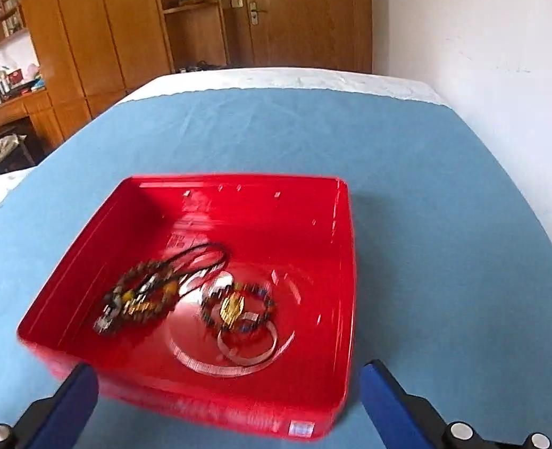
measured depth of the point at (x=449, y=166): 493mm.
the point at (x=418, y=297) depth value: 285mm.
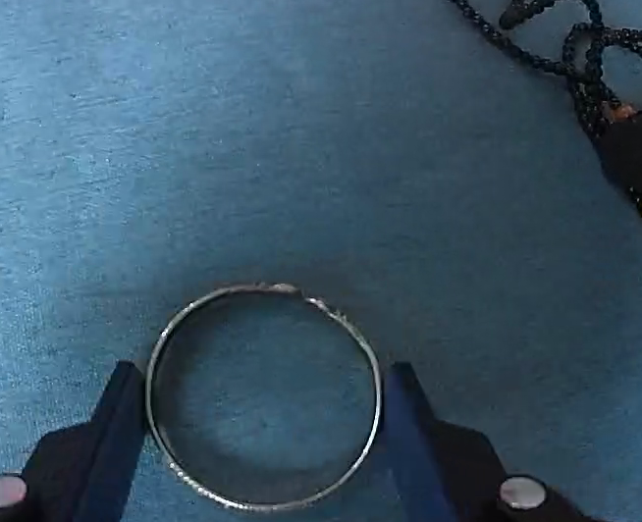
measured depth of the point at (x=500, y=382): 129mm.
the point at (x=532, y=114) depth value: 156mm.
